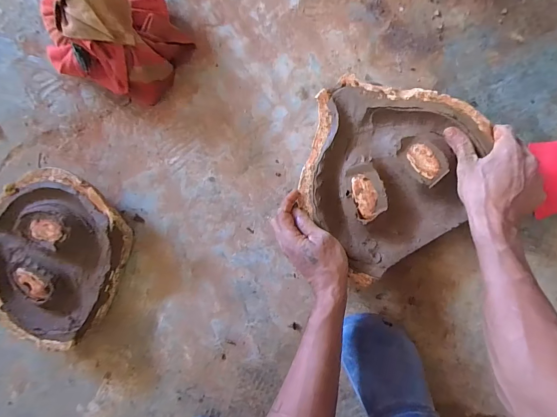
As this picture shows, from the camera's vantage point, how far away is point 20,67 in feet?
1.949

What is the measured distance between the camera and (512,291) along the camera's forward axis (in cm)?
32.2

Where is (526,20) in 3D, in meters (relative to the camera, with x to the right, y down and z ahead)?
(0.354, -0.269, 0.441)

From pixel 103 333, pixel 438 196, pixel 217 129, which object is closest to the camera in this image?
pixel 438 196

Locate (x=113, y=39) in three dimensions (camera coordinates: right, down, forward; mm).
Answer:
(-222, -230, 474)

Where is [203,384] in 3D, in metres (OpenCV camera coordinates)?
(-0.124, 0.297, 0.574)

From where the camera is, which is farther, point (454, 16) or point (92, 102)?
point (92, 102)

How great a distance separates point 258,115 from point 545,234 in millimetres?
468

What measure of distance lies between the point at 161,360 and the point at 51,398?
0.227m

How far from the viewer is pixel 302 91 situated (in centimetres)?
51.7

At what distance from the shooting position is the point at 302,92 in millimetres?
518

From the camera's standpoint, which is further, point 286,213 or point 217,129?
point 217,129

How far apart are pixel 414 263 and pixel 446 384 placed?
0.194 m

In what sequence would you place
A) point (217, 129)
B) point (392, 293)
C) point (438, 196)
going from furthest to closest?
point (217, 129)
point (392, 293)
point (438, 196)

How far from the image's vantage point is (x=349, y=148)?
1.531 feet

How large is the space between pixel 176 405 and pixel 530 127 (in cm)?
71.5

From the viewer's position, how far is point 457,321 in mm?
480

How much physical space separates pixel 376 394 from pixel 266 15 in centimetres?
58.3

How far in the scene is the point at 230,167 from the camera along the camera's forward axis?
1.799ft

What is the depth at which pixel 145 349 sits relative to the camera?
1.941 ft

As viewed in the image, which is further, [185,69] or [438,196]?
[185,69]

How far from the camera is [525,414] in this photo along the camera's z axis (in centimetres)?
29.3

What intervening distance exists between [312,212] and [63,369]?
0.522 m
